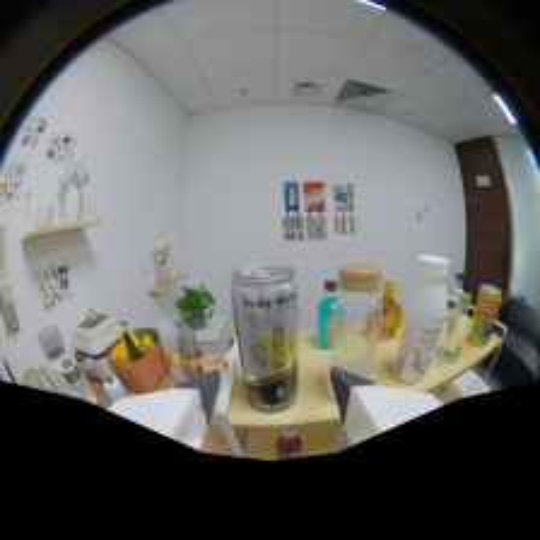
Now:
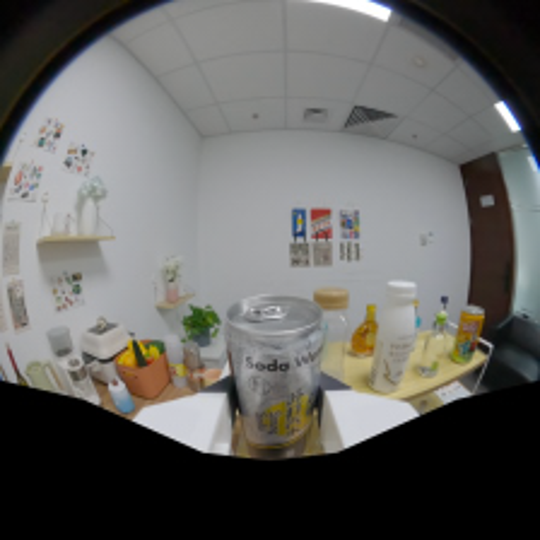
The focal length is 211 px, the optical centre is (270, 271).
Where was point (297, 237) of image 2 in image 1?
[290, 211]
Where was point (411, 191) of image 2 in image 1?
[405, 166]
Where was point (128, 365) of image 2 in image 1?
[122, 359]
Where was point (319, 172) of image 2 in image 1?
[311, 145]
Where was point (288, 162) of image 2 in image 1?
[278, 136]
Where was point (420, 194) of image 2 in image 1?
[415, 169]
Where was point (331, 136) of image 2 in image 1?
[323, 109]
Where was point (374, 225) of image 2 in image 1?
[369, 198]
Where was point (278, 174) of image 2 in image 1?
[268, 148]
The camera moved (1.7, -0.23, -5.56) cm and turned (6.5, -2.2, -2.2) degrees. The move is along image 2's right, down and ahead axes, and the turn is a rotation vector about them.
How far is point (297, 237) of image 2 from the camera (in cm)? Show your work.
In image 1: (290, 211)
Lens distortion: small
With the camera's turn undone = (290, 211) rotated by (-6.5, 2.2, 2.2) degrees = (299, 237)
Disparity in x = 299 − 297 = 2 px, too small to triangulate
Estimated depth ≈ 200.7 cm
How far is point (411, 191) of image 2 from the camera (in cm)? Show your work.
In image 1: (405, 166)
Lens distortion: too large to triangulate
Estimated depth ≈ 188.7 cm
